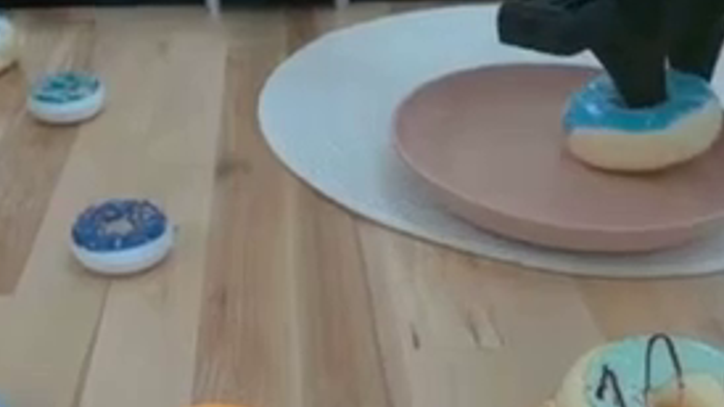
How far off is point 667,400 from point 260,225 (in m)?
0.217

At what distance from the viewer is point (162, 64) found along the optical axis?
0.619 m

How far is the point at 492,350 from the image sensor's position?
363mm

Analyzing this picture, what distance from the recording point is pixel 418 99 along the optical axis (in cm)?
51.1

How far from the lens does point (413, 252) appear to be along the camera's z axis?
425 mm

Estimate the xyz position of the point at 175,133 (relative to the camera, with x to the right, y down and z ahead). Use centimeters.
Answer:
(-11.4, -4.2, 53.0)

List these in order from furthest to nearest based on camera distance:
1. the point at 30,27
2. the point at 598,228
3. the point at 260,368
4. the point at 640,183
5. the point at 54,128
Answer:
the point at 30,27
the point at 54,128
the point at 640,183
the point at 598,228
the point at 260,368

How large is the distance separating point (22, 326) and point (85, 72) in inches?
11.17

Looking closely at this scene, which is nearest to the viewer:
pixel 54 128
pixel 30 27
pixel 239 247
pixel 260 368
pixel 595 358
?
pixel 595 358

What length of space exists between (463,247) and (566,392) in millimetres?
128

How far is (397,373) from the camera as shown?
348 mm

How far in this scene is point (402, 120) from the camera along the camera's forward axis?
48.8 cm

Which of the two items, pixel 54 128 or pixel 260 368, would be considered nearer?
pixel 260 368

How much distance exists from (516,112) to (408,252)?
6.04 inches

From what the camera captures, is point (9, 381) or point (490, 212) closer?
point (9, 381)

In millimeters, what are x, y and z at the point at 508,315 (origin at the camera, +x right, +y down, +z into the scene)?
(65, 50, 383)

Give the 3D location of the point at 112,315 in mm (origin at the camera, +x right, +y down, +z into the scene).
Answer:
(-111, 50, 375)

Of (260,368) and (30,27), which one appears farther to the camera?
(30,27)

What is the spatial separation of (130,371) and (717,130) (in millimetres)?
328

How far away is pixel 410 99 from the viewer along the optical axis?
1.654ft

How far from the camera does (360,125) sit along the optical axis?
0.536 metres

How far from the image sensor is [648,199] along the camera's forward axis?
451 millimetres

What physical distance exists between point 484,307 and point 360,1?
0.417 metres
